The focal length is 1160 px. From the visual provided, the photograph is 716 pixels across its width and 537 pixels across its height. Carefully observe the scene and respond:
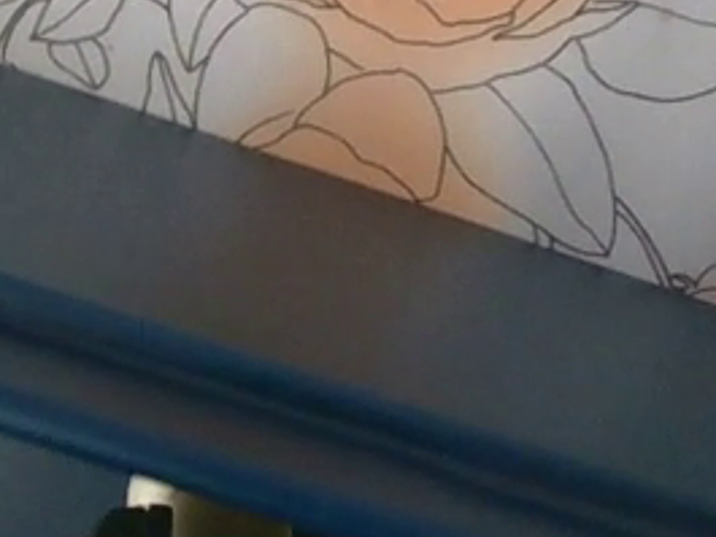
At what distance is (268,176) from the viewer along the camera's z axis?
98mm

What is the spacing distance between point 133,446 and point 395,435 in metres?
0.014

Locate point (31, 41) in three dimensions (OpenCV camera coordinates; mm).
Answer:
(-30, -21, 102)

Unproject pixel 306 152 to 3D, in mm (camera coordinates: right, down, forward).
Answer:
(-5, -11, 107)

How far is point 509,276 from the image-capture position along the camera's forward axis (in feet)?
0.306

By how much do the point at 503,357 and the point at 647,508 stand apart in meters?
0.016

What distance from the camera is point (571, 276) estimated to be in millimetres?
102

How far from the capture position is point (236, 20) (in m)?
0.102

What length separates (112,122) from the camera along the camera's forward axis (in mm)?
96

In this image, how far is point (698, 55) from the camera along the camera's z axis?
0.349ft

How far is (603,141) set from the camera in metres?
0.108

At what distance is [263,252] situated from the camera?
75 mm

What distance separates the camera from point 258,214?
0.274ft

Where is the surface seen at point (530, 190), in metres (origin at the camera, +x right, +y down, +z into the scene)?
(0.016, -0.007, 0.109)

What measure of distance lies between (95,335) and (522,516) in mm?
22
